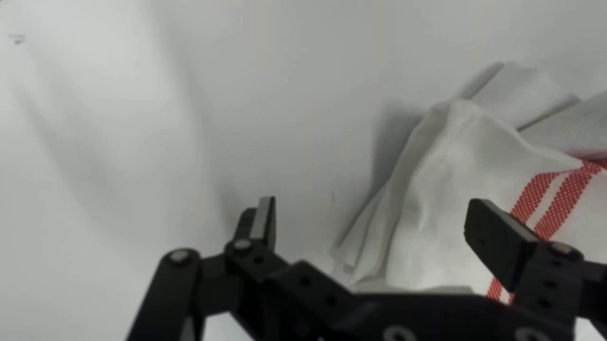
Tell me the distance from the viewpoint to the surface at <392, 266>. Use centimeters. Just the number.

21.7

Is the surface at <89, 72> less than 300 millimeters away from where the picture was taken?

yes

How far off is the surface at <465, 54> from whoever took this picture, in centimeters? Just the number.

18.5

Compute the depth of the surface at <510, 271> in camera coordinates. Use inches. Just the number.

5.1

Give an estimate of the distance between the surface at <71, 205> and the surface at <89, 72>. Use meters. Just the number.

0.080

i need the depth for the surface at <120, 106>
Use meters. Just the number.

0.185

